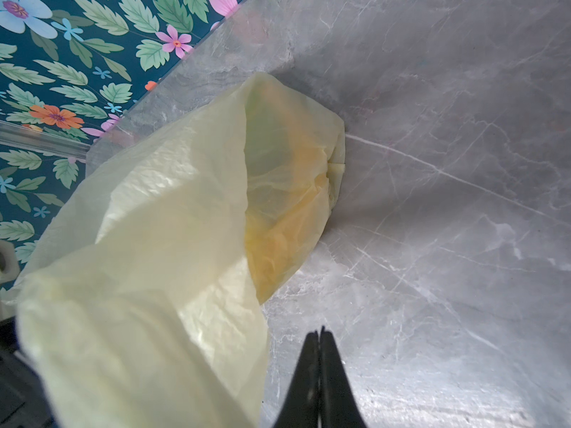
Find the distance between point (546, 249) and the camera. Point (546, 249) sits about 5.7 in away.
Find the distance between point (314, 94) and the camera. Point (314, 94) sits about 10.9 in away.
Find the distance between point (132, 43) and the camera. Point (132, 43) sits about 18.6 in away.
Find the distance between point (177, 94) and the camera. Point (177, 94) sits about 18.3 in away.
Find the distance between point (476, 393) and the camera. Point (476, 393) sits about 6.4 in away.
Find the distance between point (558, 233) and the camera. Point (558, 233) sits about 5.6 in away.
